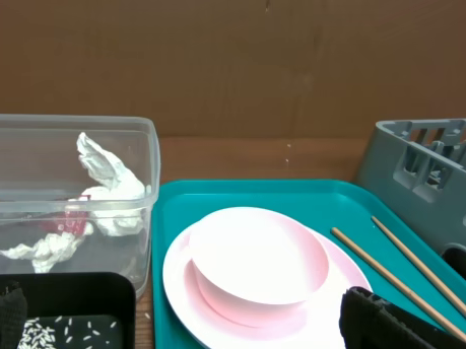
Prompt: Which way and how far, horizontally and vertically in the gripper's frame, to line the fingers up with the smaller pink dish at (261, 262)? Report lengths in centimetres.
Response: Move 7.1 centimetres to the right and 12.6 centimetres down.

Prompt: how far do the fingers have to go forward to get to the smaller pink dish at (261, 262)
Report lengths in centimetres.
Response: About 17.0 centimetres, forward only.

